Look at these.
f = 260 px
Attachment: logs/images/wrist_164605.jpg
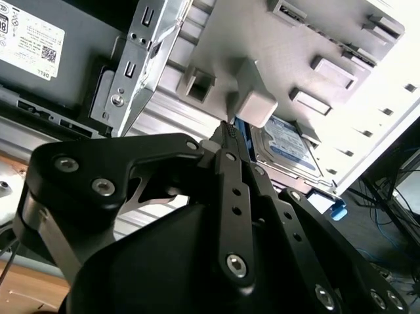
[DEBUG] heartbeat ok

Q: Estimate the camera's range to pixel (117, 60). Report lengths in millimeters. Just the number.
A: 191
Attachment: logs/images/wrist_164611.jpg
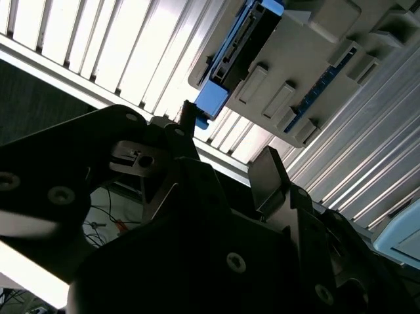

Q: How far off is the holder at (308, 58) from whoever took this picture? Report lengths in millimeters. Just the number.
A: 339
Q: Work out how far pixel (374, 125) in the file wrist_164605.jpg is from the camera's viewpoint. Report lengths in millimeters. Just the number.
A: 381
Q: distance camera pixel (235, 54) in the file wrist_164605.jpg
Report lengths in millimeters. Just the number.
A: 330
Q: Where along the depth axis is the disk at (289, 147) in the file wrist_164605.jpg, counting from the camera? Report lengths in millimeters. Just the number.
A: 294
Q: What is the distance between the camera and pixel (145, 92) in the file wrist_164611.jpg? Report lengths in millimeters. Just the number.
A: 387
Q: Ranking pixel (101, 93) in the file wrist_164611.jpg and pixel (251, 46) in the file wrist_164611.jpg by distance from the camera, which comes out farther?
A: pixel (101, 93) in the file wrist_164611.jpg
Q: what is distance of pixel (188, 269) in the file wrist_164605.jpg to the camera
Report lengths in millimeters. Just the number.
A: 65
